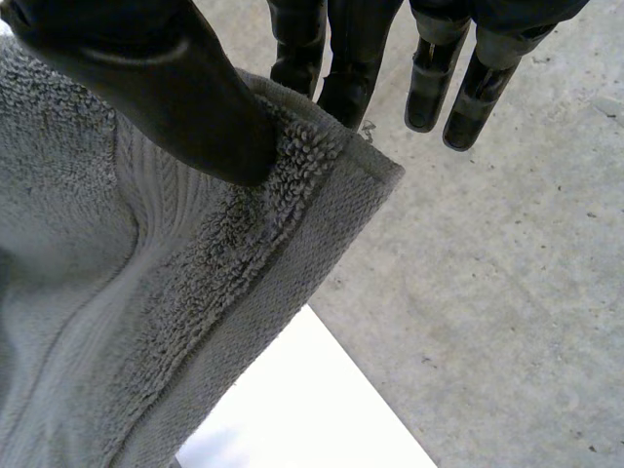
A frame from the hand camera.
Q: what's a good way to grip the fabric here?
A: pinch it near the corner
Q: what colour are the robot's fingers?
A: the fingers are black.
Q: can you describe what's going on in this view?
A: a black robotic hand is at the corner of a grey terry towel. below it there's a bright white flat surface, and the rest of the background is a rough, speckled grey floor that looks like concrete.
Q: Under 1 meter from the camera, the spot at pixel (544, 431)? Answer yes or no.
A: yes
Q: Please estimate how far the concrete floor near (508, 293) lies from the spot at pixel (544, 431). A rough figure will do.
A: around 0.21 meters
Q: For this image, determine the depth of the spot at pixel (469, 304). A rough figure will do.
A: around 0.63 meters
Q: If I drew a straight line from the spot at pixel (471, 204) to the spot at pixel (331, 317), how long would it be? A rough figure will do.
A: around 0.32 meters
